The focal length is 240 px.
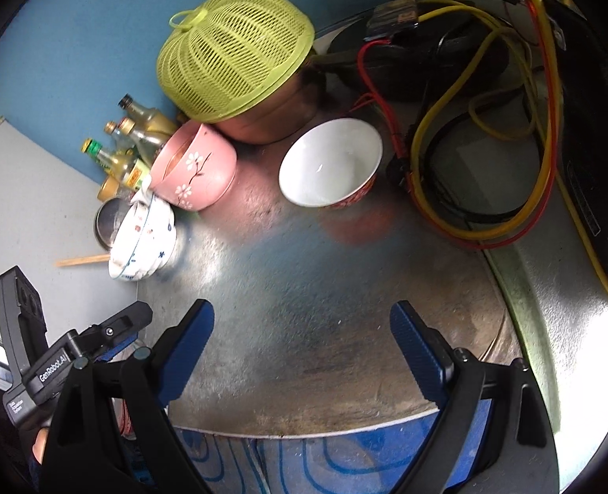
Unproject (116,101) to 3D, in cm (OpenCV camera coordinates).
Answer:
(-41.7, -32.1, 33.9)

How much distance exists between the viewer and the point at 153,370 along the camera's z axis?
0.207 feet

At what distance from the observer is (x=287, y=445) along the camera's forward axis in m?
0.19

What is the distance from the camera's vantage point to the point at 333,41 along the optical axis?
0.29 meters

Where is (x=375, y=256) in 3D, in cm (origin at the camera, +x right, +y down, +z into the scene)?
(6.7, 0.9, 22.1)

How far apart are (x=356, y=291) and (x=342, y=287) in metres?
0.01

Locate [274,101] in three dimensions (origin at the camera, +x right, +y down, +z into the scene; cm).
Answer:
(-3.8, -19.6, 28.2)

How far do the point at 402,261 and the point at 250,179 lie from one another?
268 mm

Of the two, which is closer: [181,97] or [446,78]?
[446,78]

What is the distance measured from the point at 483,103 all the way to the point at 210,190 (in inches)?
15.95

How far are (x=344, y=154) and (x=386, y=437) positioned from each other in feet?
0.95

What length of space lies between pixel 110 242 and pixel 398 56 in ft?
1.92

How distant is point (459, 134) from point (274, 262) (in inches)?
10.06

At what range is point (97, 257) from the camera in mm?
369

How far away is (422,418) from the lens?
148 mm

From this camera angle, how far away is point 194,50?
0.611ft

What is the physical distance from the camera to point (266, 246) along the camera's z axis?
0.30 meters

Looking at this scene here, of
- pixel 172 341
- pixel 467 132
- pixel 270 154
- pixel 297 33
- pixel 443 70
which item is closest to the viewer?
pixel 172 341

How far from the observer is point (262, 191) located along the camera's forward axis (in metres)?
0.34

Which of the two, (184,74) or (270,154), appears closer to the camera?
(184,74)

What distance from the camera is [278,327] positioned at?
0.24 m

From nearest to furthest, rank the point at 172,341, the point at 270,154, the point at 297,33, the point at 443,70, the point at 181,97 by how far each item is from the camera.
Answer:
the point at 172,341, the point at 443,70, the point at 297,33, the point at 181,97, the point at 270,154

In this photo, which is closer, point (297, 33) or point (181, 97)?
point (297, 33)
